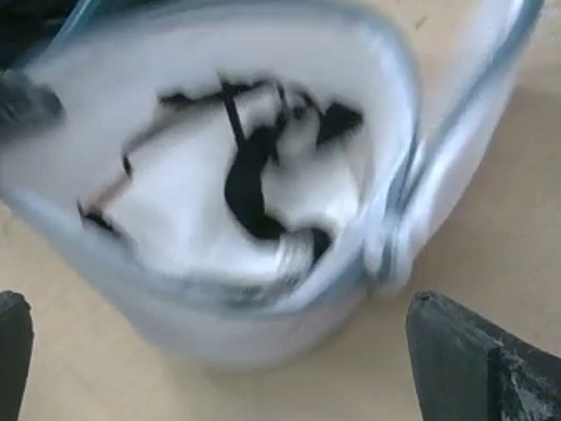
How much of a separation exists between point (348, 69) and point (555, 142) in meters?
0.127

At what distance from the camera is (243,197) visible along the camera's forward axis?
31.5 cm

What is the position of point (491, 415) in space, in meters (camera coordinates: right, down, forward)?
(0.030, 0.030, 0.106)

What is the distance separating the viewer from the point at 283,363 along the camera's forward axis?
1.265 ft

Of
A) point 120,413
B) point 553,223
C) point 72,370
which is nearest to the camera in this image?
point 553,223

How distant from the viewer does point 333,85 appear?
312 mm

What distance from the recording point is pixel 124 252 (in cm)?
28.4

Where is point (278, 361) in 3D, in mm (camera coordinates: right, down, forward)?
(-2, 81, 387)

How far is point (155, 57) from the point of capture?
320mm

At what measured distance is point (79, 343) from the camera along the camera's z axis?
0.470 meters

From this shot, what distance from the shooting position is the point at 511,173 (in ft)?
1.223

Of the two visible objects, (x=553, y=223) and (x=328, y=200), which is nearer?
(x=328, y=200)

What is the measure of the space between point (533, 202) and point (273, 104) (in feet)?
0.453

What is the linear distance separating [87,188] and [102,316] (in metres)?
0.176

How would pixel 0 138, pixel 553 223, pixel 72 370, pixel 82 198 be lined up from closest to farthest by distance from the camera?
pixel 0 138 < pixel 82 198 < pixel 553 223 < pixel 72 370

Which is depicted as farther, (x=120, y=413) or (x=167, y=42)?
(x=120, y=413)

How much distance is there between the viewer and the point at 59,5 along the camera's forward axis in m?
0.620

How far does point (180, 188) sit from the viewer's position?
0.321 metres

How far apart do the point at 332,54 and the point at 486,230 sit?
12.4 centimetres

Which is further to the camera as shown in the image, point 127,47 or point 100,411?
point 100,411

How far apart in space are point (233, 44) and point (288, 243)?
0.298 feet

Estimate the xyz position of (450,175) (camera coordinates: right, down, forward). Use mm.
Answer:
(59, -12, 259)

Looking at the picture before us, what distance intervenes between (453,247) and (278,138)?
11.2cm
